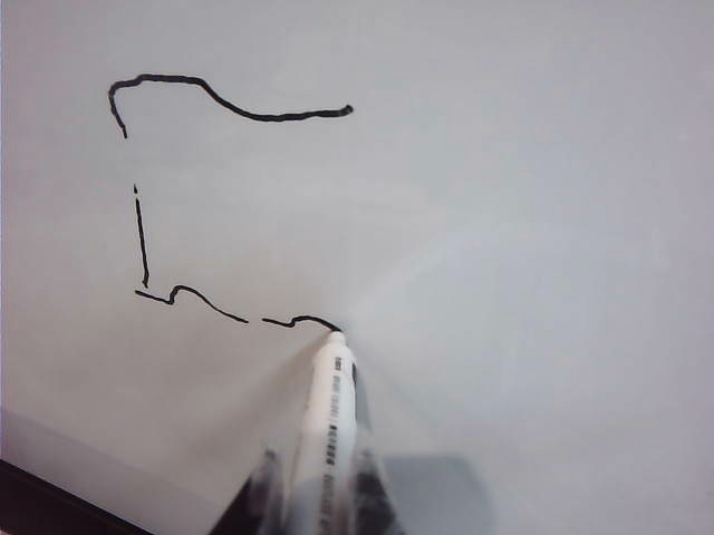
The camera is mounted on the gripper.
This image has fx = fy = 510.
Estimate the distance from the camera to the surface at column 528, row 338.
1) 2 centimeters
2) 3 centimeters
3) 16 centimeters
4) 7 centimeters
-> 3
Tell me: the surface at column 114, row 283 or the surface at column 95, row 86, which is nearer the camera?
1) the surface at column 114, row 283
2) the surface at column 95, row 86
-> 2
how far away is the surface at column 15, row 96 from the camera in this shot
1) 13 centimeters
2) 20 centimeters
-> 2
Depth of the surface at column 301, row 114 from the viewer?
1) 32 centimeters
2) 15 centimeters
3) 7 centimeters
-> 2
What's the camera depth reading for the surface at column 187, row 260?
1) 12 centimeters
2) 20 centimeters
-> 2
